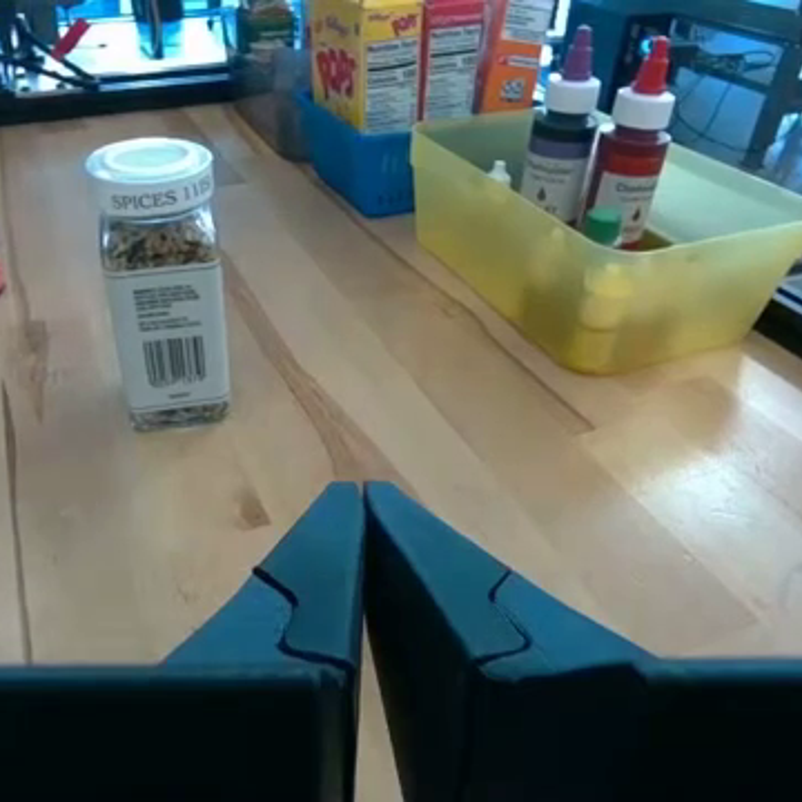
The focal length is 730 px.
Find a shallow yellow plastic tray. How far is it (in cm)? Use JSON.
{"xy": [618, 310], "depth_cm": 30.9}
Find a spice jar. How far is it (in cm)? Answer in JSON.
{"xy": [154, 181], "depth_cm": 24.1}
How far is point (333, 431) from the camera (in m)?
0.304
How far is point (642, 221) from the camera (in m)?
0.390
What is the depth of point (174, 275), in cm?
26.1
